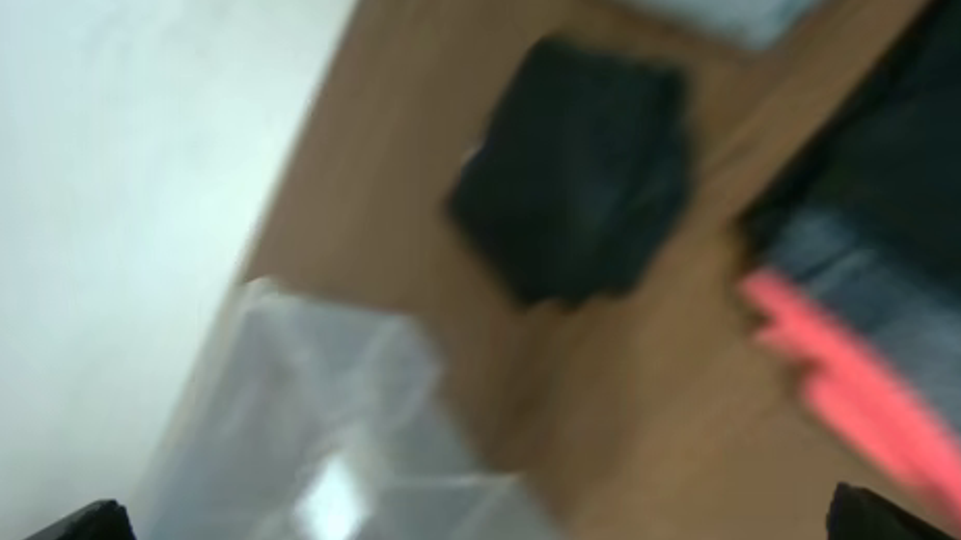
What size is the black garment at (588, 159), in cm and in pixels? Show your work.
Actual span ≈ 15.9 cm
Edges: (516, 295), (640, 63)
Apparent span = sqrt((640 - 516)^2 + (295 - 63)^2) = 263 px
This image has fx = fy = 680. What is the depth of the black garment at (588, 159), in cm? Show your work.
Depth = focal length * actual span / apparent span = 680 * 15.9 / 263 = 41.1 cm
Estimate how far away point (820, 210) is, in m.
0.304
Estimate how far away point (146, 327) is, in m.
0.776
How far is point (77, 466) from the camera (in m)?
0.861
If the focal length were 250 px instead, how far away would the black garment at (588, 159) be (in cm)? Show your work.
Depth = focal length * actual span / apparent span = 250 * 15.9 / 263 = 15.1 cm
